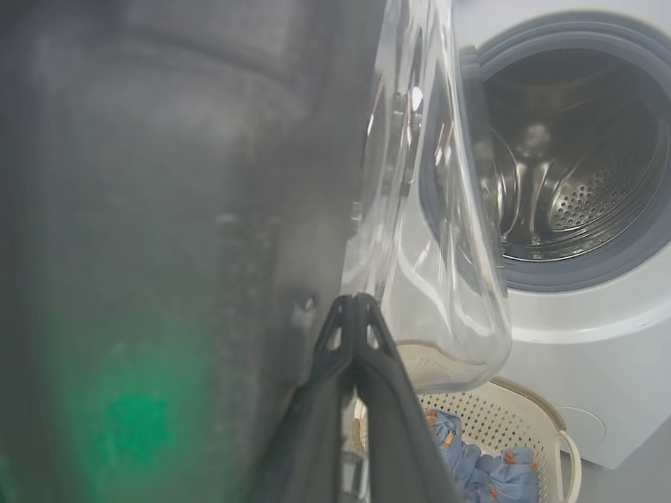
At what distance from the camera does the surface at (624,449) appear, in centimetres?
48.0
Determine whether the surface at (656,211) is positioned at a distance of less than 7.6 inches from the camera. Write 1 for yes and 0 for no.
0
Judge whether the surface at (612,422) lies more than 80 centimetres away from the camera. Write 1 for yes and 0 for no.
0
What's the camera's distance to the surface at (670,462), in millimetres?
548
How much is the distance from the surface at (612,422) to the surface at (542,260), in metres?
0.267
